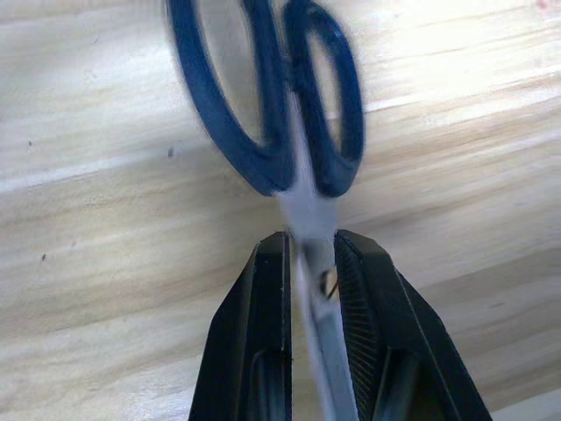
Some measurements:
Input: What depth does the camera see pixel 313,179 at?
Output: Approx. 4.9 in.
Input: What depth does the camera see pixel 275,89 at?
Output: Approx. 4.8 in.
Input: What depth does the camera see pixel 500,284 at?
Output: Approx. 6.1 in.
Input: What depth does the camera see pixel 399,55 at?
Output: Approx. 6.2 in.
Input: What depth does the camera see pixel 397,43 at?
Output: Approx. 6.2 in.
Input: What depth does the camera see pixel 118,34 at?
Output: Approx. 5.5 in.
